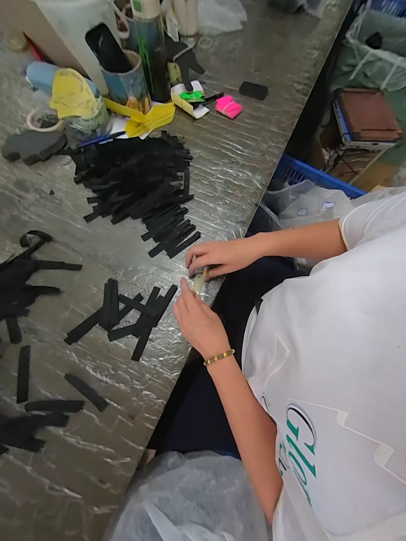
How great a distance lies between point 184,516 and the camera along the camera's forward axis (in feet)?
0.99

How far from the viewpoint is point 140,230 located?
17.67 inches

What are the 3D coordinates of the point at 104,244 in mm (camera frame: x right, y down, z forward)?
(-225, -58, 440)

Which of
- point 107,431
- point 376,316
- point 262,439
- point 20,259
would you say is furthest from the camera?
point 20,259

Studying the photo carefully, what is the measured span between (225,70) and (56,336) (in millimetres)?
997

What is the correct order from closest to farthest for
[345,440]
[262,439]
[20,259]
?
[345,440] < [262,439] < [20,259]

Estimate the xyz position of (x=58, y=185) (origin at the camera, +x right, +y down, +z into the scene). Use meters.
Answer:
(-0.364, -0.215, 0.487)

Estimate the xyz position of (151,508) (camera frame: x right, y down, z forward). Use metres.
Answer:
(-0.083, 0.381, 0.308)

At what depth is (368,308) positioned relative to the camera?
17.5 cm

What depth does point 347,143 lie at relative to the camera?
0.90m

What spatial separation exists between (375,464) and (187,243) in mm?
396

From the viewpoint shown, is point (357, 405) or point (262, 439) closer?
point (357, 405)

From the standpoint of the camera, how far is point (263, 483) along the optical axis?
262 mm

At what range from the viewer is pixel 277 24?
31.68 inches

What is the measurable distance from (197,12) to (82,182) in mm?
718

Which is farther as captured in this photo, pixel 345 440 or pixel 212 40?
pixel 212 40

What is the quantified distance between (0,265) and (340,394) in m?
0.61

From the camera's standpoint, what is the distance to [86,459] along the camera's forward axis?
12.10 inches

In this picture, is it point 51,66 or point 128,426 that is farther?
point 51,66

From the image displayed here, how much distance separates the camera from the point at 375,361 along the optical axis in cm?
15.4

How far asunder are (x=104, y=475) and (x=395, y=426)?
1.298 feet

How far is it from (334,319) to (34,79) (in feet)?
2.65

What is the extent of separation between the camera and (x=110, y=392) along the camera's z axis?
1.119ft
